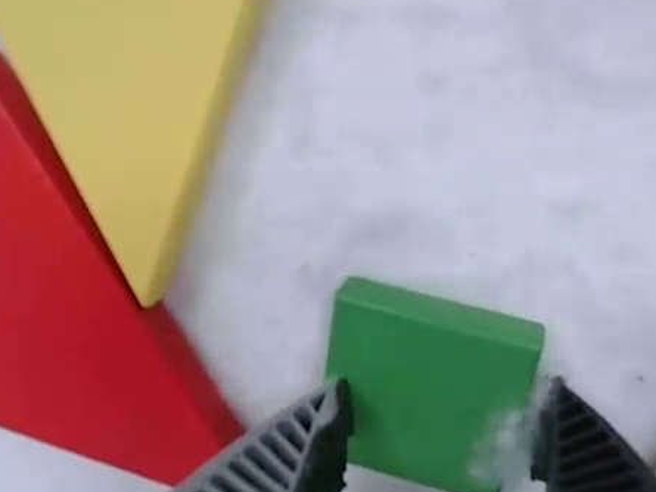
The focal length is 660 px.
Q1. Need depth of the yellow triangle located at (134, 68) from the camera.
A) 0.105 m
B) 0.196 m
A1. A) 0.105 m

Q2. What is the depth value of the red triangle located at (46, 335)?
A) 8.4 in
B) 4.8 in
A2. B) 4.8 in

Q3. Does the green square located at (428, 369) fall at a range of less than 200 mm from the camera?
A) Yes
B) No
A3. A) Yes

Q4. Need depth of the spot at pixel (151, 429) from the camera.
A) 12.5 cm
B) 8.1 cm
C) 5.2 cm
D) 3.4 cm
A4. A) 12.5 cm

